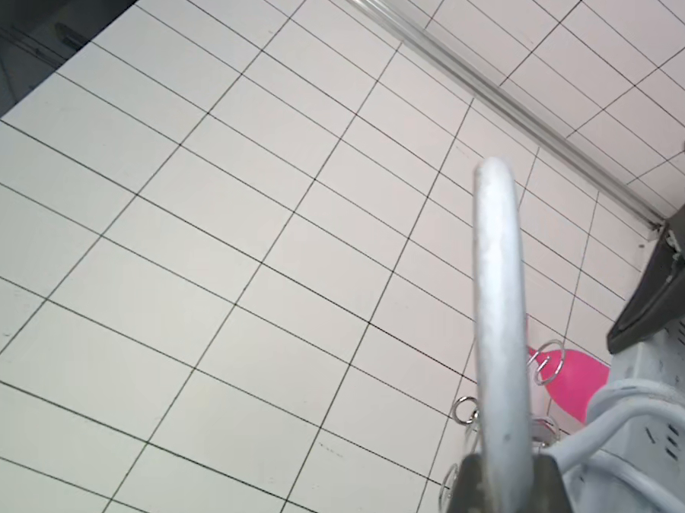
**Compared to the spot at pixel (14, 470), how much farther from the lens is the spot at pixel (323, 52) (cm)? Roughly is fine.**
~22 centimetres.

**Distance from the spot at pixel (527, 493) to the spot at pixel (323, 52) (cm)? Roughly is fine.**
~83 centimetres.

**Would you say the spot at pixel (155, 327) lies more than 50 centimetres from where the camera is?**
Yes.

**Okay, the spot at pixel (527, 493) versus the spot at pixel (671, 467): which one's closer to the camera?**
The spot at pixel (527, 493).

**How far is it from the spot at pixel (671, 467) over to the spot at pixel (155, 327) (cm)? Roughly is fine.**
~58 centimetres.

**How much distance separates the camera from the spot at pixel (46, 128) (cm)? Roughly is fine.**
~69 centimetres.

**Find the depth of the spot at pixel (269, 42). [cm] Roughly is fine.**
~81 centimetres.

